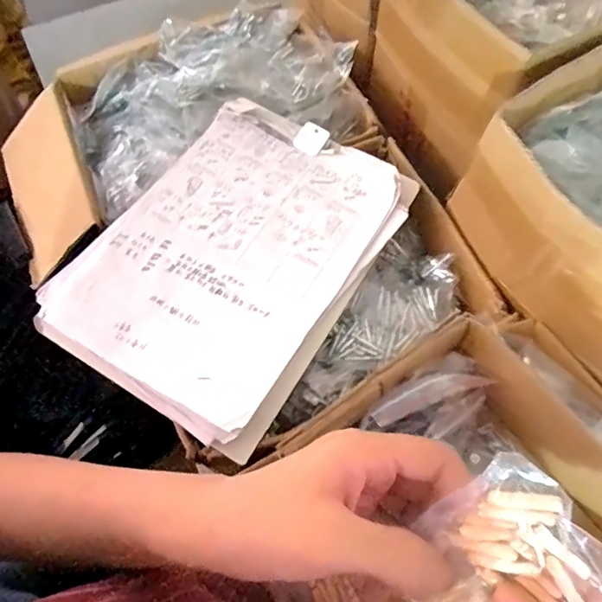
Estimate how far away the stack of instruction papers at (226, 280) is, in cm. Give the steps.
Edges: (314, 124), (136, 397)
Real size ≈ 30.5 cm
Size in the image = √((314 - 136)² + (397 - 124)²) = 326 px
Focal length ≈ 490 px
Distance from the camera = focal length × real size / size in the image = 490 × 30.5 / 326 = 45.8 cm
